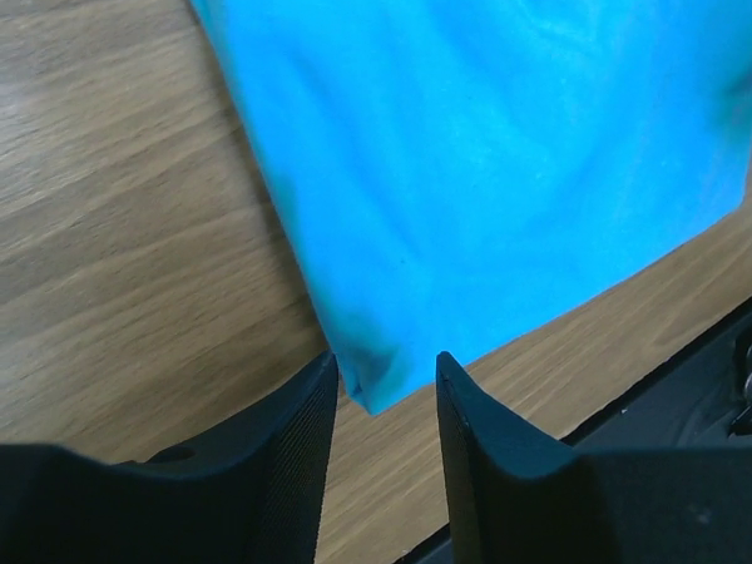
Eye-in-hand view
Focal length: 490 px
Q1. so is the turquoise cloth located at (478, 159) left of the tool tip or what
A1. No.

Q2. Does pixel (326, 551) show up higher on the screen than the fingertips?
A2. No.

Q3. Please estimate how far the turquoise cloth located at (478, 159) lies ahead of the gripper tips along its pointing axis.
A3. Around 2.4in to go.

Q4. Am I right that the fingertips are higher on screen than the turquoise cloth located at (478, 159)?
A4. No.

